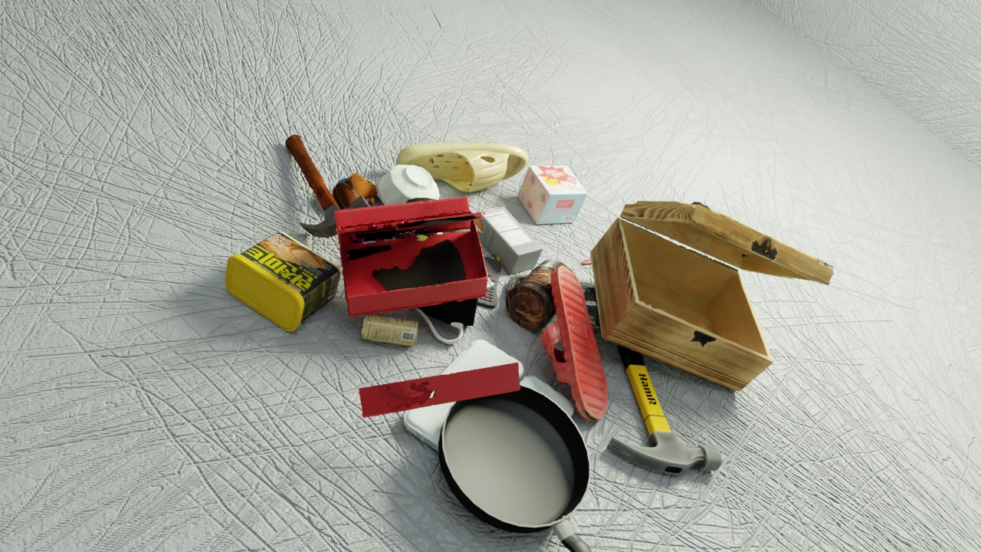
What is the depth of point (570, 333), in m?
1.054
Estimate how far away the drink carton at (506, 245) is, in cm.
127.4
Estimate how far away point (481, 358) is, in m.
0.966
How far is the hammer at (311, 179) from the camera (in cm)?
122.4
